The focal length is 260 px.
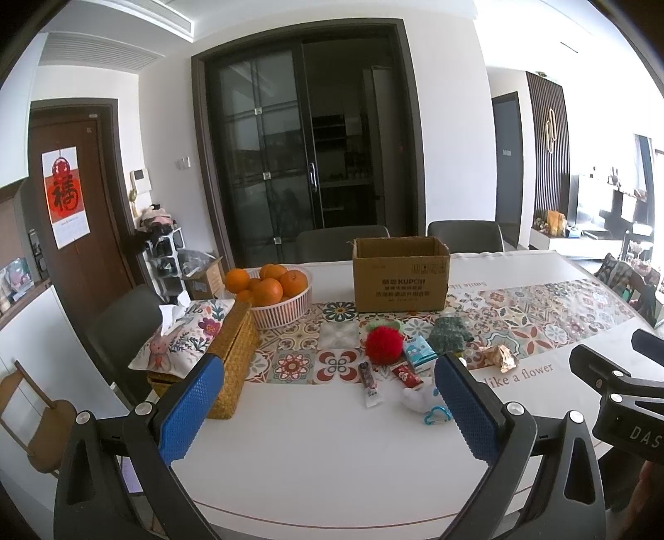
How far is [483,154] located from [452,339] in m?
1.618

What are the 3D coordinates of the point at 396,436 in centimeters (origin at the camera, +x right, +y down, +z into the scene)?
(10.3, 23.5, 33.1)

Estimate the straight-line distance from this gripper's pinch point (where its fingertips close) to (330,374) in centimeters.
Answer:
36.8

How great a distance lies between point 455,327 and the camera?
19.72 inches

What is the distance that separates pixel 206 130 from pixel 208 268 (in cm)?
104.5

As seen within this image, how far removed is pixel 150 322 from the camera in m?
0.706

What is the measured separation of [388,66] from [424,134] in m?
0.664

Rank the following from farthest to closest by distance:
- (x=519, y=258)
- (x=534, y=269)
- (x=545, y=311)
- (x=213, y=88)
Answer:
(x=213, y=88)
(x=519, y=258)
(x=534, y=269)
(x=545, y=311)

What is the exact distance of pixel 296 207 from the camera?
179.4 centimetres

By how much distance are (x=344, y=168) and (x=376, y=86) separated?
2.335 ft

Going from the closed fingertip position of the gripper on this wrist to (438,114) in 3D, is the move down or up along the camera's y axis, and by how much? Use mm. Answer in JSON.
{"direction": "up", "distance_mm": 1152}

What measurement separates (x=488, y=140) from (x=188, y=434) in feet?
6.674

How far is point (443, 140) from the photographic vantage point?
1.393m

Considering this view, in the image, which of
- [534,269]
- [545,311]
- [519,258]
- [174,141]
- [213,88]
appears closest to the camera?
[545,311]

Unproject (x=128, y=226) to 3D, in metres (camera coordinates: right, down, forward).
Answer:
(-1.504, -0.422, 1.445)

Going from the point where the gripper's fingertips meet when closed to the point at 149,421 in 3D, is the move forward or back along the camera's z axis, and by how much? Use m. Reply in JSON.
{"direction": "back", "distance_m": 0.071}

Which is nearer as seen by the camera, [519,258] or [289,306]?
[289,306]

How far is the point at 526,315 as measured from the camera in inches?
20.51

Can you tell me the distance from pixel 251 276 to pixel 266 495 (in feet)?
2.064

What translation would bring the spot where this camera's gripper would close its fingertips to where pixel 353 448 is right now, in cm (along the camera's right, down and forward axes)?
(3.7, 21.4, 19.2)

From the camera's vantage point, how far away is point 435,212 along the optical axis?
1.630m

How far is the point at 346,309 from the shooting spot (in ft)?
2.195

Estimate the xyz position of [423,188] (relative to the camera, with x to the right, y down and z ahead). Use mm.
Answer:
(642, -636, 1561)

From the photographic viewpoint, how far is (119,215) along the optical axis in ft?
4.571

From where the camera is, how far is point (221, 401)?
367mm

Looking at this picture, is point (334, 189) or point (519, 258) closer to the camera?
point (519, 258)

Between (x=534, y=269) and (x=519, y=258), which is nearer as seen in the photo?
(x=534, y=269)
